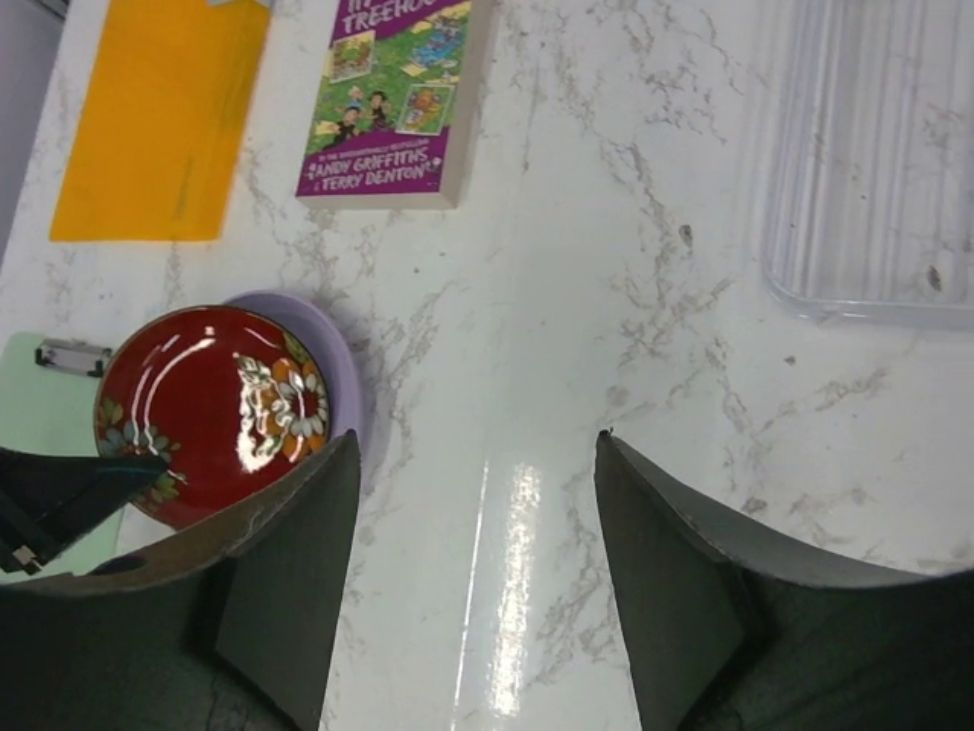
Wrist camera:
[INFO] camera-to-red patterned plate at 210,389 distance (centimetres): 42.8
[INFO] forward gripper travel left to the purple book at 397,92 (centimetres): 35.4
[INFO] sideways offset of the purple book at 397,92 from fingertips (centimetres; use signs: + is right): -5.9
